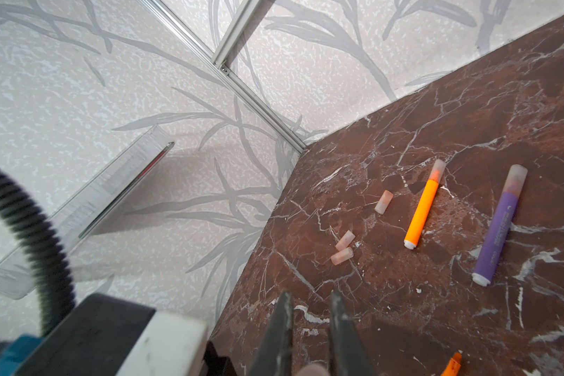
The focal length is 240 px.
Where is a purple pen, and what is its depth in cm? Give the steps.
Pixel: (492, 246)
Endpoints: (479, 284), (519, 165)
Size in the image = sqrt((519 - 479)**2 + (284 - 165)**2) = 126 px
Real size ~ 13.5 cm
Depth = focal length * real size / size in the image = 240 * 13.5 / 126 = 25.7 cm
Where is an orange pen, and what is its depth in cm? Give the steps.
Pixel: (420, 217)
Endpoints: (408, 248), (441, 160)
Size in the image = sqrt((441 - 408)**2 + (248 - 160)**2) = 94 px
Real size ~ 13.4 cm
Depth = focal length * real size / size in the image = 240 * 13.4 / 94 = 34.2 cm
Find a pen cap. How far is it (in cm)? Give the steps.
Pixel: (518, 172)
Endpoints: (510, 192), (520, 165)
Size in the image = sqrt((520 - 510)**2 + (192 - 165)**2) = 29 px
Real size ~ 3.4 cm
Depth = focal length * real size / size in the image = 240 * 3.4 / 29 = 28.1 cm
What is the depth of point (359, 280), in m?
0.345
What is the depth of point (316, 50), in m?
0.616
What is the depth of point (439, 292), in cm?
26.0
